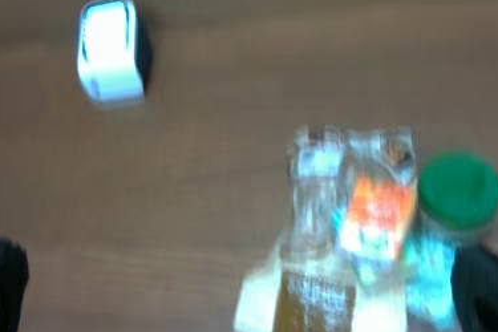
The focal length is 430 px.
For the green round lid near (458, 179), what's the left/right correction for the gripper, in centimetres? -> Measured left/right from the fingertips, the green round lid near (458, 179) sits 17.9 cm right.
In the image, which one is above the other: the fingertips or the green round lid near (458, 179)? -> The green round lid near (458, 179) appears above the fingertips in the image.
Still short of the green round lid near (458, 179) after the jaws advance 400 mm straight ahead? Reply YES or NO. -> NO
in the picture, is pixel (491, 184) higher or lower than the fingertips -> In the picture, pixel (491, 184) appears higher than the fingertips.
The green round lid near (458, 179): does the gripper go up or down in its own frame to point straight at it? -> To aim directly at the green round lid near (458, 179), the end effector must shift, in its own frame, down.
